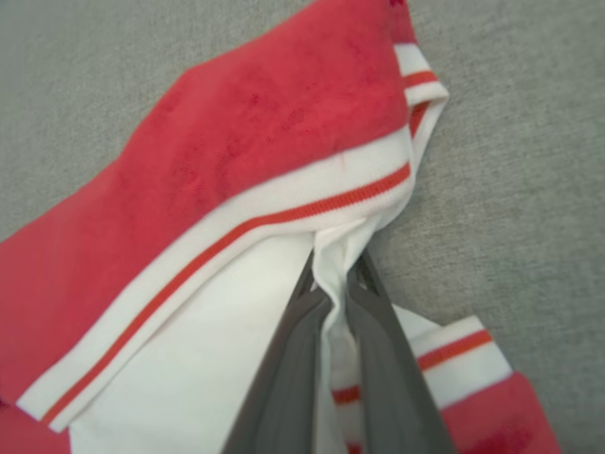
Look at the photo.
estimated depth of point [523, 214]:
0.08 m
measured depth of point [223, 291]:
0.11 m
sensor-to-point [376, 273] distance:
0.08 m
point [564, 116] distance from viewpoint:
0.08 m
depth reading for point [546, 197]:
0.08 m
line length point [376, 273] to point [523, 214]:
0.04 m
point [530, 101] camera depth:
0.08 m
